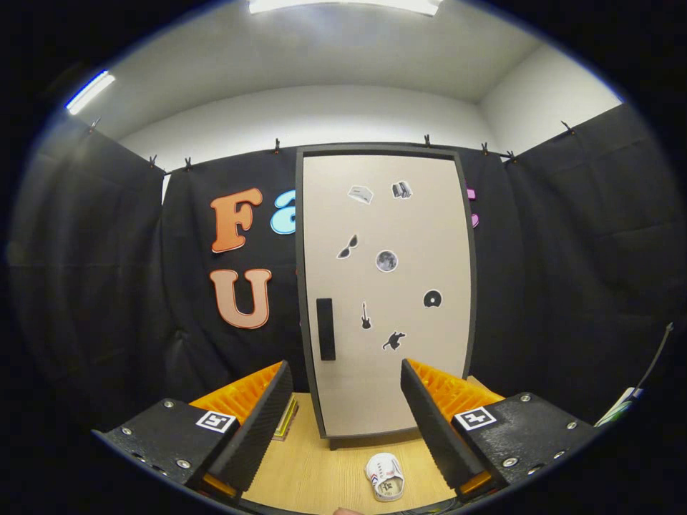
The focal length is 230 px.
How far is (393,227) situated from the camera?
454 millimetres

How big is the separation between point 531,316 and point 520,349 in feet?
0.676

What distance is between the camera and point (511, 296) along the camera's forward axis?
92.2cm

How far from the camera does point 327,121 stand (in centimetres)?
107.5

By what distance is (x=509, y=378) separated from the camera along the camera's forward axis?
837mm

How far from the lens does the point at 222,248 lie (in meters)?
0.927

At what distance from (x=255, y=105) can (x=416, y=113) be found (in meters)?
0.981

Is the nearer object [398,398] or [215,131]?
[398,398]

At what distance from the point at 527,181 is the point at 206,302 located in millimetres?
1699

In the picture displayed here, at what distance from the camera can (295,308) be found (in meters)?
0.910

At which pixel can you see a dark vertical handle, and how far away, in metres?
(325,329), 0.423 metres

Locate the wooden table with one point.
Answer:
[313, 468]

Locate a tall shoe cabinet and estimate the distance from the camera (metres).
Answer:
[385, 293], 0.444 metres

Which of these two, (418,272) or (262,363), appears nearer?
(418,272)

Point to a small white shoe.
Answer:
(385, 477)

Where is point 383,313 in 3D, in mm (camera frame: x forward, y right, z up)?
(442, 78, -126)

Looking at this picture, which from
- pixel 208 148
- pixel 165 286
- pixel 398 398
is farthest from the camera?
pixel 208 148

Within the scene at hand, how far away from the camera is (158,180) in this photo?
88.6 cm

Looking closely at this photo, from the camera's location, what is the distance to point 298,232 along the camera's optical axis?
44.8cm

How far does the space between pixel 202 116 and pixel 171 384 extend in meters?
1.807

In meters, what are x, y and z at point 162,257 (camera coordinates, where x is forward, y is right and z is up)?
(0.865, -0.851, 0.013)
